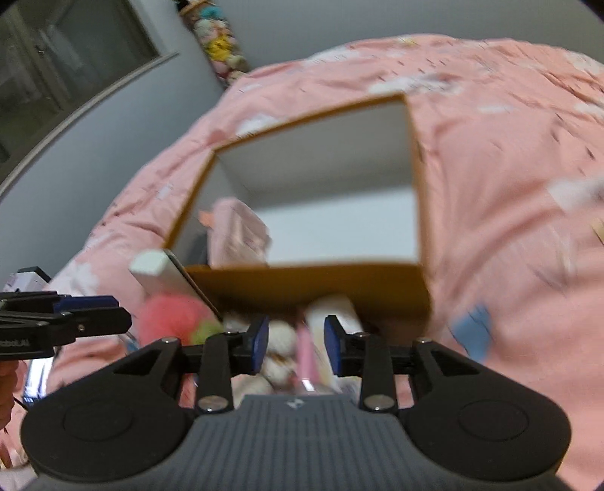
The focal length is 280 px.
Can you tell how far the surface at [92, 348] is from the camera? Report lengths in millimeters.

274

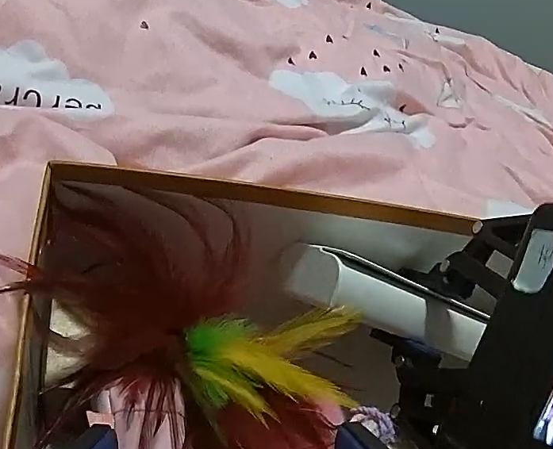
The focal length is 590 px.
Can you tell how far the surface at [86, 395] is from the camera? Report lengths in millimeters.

226

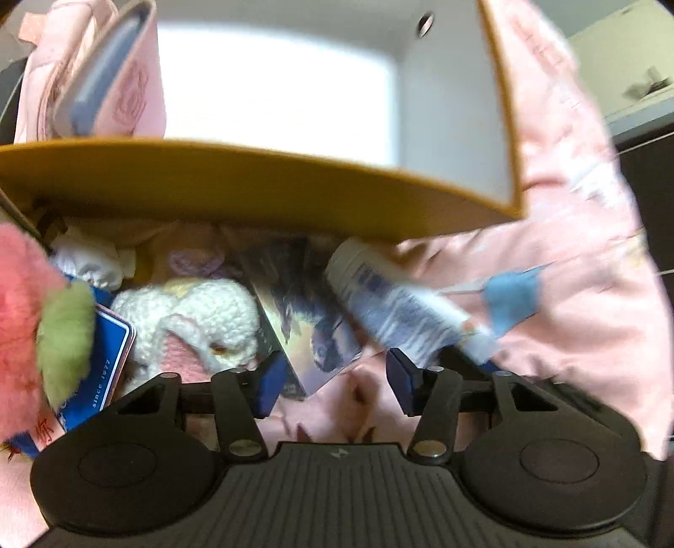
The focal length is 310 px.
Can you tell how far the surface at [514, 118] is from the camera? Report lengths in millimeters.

122

